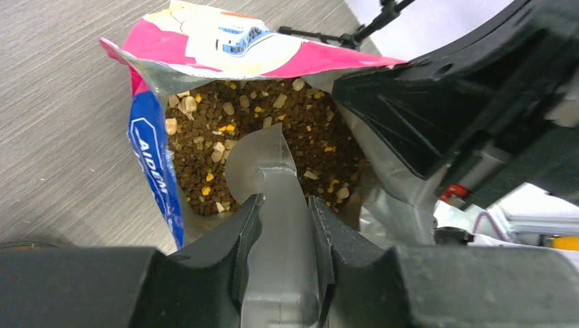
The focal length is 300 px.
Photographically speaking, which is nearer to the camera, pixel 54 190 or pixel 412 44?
pixel 54 190

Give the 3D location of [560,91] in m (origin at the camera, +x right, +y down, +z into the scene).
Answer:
(0.086, -0.023, 0.093)

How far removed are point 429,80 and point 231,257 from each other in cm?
11.1

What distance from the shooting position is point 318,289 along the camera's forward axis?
0.094 metres

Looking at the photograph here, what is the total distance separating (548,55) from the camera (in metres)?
0.090

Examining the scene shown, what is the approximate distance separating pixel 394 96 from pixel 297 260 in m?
0.100

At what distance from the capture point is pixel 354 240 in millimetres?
85

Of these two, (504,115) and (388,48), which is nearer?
(504,115)

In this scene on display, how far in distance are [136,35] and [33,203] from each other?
29.8 cm

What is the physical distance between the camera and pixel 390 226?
0.744 feet

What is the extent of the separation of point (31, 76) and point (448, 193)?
448 millimetres

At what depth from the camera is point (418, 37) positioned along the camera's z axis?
593 mm

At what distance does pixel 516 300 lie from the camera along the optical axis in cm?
3.0

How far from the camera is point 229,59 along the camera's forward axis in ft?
0.492

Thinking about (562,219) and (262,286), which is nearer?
(262,286)

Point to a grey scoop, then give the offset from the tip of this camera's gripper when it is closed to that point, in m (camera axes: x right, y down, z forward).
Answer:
(270,164), offset (-0.009, -0.019, 0.040)

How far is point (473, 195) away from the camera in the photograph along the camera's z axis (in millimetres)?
139

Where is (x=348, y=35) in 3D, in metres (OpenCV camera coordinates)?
(0.098, -0.214, 0.490)
